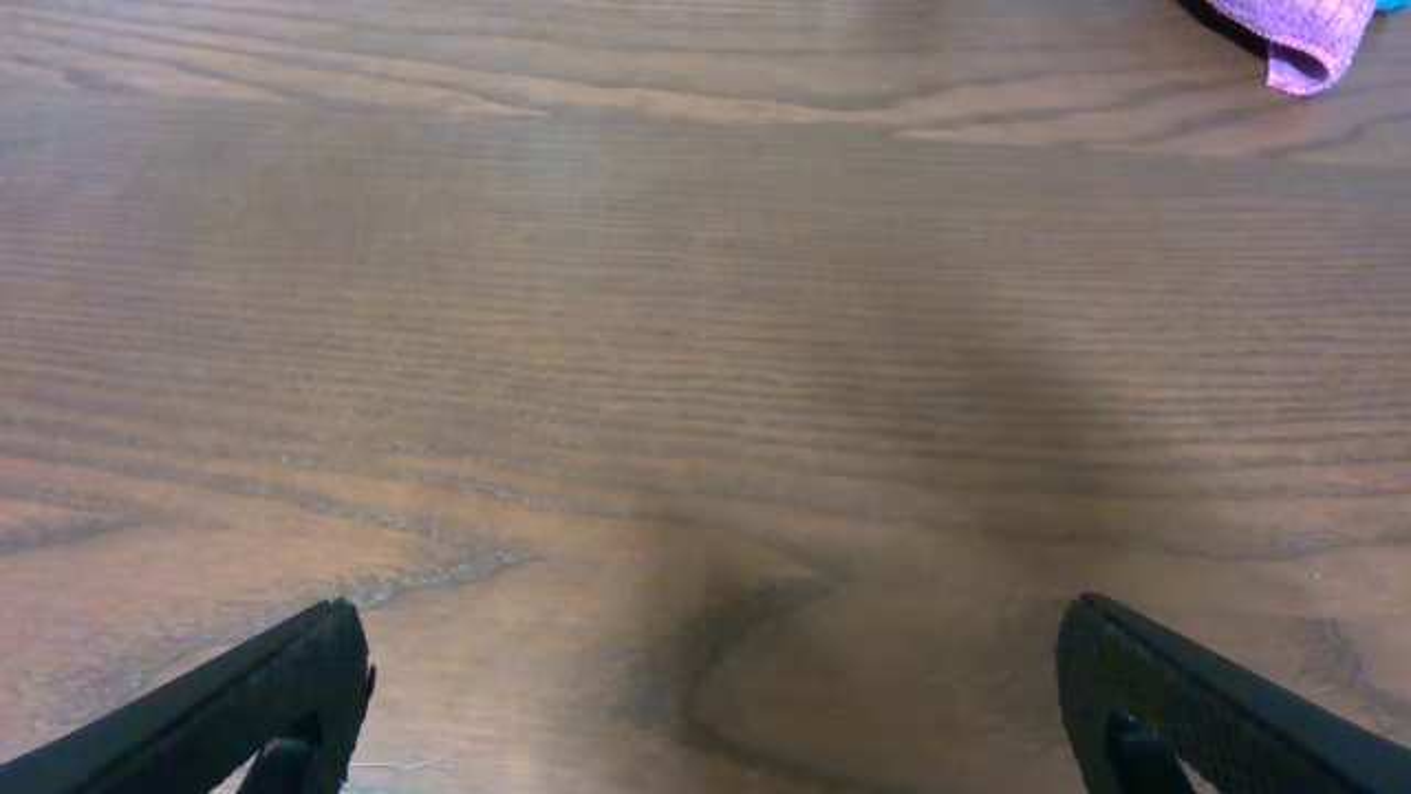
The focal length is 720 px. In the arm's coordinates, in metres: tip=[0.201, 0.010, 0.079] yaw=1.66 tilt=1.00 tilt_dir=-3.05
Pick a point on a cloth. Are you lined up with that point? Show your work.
Cloth: pixel (1326, 36)
Spot straight below the gripper: (699, 742)
Offset right in the picture ≈ 0.249 m
Offset up in the picture ≈ 0.254 m
Picture right, in the arm's axes = (cos(yaw), sin(yaw)) = (cos(1.66), sin(1.66)) = (-0.089, 0.996)
Picture up, in the arm's axes = (-sin(yaw), cos(yaw)) = (-0.996, -0.089)
Move = offset right × picture right + offset up × picture up = 0.249 × (-0.089, 0.996) + 0.254 × (-0.996, -0.089) = (-0.275, 0.225) m
New position = tip + move = (0.201, 0.010) + (-0.275, 0.225) = (-0.074, 0.235) m
Length of the move = √((-0.275)² + 0.225²) = 0.355 m
Lined up (within 0.02 m)? 0.355 ≥ 0.02, so no
